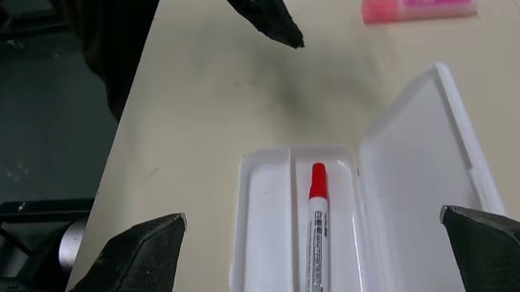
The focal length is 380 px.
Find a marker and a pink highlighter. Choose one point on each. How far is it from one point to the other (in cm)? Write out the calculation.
Marker: at (318, 259), depth ≈ 25.4 cm
Pink highlighter: at (386, 10), depth ≈ 39.6 cm
Offset across the image ≈ 25.0 cm
Depth offset = 39.6 − 25.4 = 14.2 cm
Total distance = √(offset across the image² + depth offset²) = √(25.0² + 14.2²) = 28.8 cm
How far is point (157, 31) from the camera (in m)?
0.445
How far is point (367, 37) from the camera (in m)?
0.399
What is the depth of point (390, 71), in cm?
36.8
